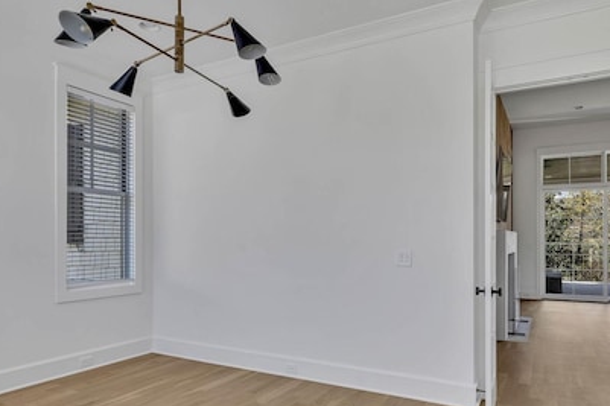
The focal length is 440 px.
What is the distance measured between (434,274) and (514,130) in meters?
6.63

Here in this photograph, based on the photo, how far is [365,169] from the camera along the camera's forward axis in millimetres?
3557

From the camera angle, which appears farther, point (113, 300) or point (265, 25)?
point (113, 300)

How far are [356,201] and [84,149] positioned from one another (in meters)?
2.66

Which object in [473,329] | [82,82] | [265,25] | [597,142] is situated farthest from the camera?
[597,142]

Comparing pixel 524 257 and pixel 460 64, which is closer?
pixel 460 64

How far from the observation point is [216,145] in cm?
448

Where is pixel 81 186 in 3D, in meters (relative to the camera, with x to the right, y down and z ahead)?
(-2.07, -0.13, 4.36)

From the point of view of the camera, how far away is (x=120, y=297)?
4.52 meters

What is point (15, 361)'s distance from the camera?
3.65 metres

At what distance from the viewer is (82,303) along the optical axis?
165 inches

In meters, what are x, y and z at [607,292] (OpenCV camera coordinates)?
(5.80, 1.71, 7.77)

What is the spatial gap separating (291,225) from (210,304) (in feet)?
4.06

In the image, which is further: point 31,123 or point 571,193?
point 571,193

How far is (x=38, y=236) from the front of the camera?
391 cm

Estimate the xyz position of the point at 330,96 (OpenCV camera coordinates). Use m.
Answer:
(0.23, -0.87, 3.80)

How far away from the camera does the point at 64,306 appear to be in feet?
13.3

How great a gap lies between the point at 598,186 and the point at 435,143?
662 cm

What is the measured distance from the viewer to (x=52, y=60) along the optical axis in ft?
13.4

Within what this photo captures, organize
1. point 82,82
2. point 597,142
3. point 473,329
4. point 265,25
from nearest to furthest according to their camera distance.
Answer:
point 473,329 → point 265,25 → point 82,82 → point 597,142

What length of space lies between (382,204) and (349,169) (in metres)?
0.42

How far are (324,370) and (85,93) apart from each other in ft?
10.9

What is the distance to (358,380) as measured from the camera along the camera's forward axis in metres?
3.38
